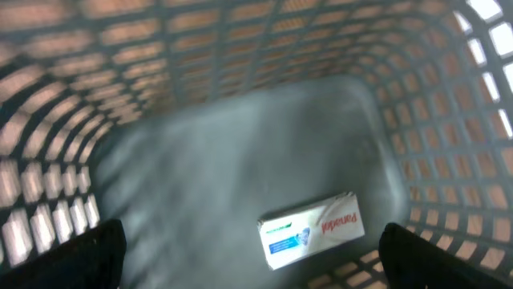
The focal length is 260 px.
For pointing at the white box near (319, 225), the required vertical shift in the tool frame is down.
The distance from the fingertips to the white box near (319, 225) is 23.4 centimeters.
